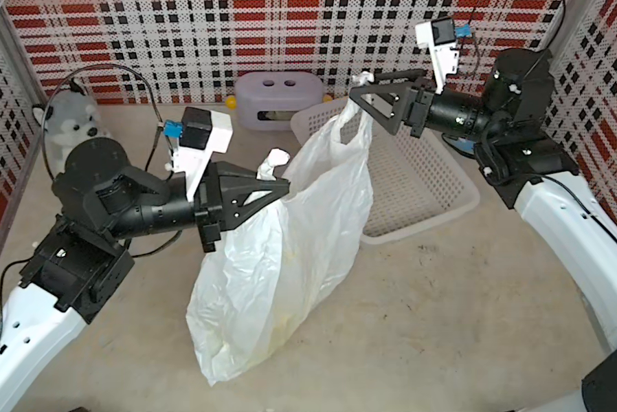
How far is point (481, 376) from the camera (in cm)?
84.7
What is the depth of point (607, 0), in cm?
97.6
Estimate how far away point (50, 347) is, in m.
0.462
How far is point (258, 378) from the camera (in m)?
0.839
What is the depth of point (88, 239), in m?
0.533
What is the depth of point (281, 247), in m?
0.594
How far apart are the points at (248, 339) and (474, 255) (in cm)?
54.8
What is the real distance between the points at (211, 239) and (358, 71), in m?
0.818
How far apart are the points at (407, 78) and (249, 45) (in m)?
0.535
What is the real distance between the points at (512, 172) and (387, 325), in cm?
44.1
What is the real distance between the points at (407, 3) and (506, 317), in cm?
65.3
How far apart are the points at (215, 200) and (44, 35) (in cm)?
81.2
